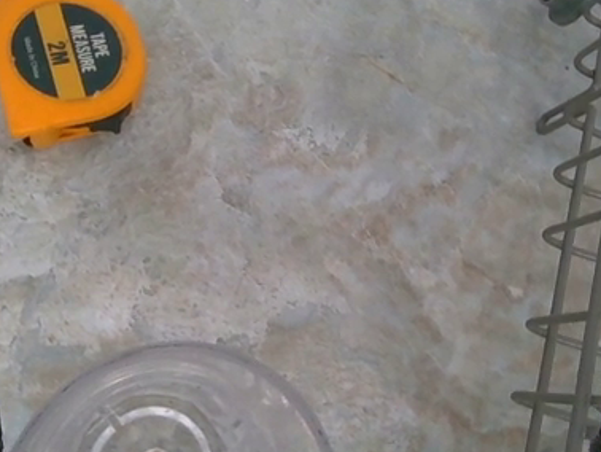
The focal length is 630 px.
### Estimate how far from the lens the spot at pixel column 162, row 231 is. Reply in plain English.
Approximately 25 cm.

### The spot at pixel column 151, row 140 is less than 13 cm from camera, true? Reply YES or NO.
NO

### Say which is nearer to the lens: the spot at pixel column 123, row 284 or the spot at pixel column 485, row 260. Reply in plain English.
The spot at pixel column 123, row 284, I think.

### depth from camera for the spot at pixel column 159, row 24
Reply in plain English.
That's 27 cm.

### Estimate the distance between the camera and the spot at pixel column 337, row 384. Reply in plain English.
Depth: 26 cm.

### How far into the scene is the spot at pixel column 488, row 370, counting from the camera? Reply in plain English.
The spot at pixel column 488, row 370 sits about 28 cm away.

